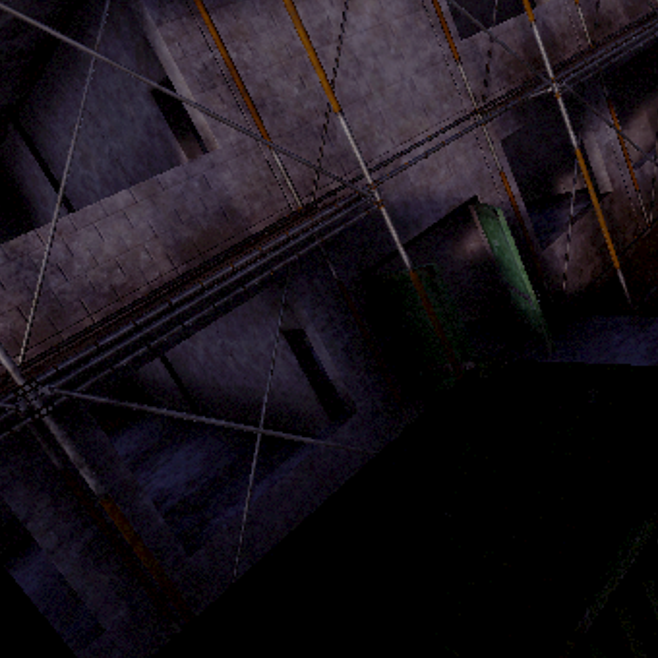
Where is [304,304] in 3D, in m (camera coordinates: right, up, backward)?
(-0.29, 0.33, -8.44)

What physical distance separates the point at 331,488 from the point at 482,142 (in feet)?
20.8

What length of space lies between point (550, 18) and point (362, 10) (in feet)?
15.7

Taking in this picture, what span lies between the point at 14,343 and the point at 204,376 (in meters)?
7.73

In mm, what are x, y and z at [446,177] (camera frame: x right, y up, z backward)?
(1953, 2486, -9989)

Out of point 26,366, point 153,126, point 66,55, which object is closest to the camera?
point 26,366

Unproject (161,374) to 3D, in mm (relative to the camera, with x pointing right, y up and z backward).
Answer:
(-4266, -1184, -16577)

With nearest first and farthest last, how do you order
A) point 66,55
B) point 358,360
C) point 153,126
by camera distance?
1. point 358,360
2. point 153,126
3. point 66,55

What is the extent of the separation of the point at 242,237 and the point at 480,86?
5.45 m

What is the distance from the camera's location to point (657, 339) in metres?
9.14

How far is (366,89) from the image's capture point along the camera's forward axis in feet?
29.9

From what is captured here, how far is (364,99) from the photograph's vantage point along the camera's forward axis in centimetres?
911

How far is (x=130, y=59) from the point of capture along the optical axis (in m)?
9.06

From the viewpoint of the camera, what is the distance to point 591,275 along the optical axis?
12.2m

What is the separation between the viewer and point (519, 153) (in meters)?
19.1

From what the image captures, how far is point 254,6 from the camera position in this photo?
815cm

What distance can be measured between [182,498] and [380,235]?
6191 mm

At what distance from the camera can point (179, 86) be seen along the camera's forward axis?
7745 mm

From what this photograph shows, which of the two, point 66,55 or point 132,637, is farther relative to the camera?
point 66,55

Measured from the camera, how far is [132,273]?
7202 mm

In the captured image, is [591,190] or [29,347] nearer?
[29,347]

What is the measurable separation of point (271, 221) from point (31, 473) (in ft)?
13.1

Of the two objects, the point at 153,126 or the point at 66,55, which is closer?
the point at 153,126
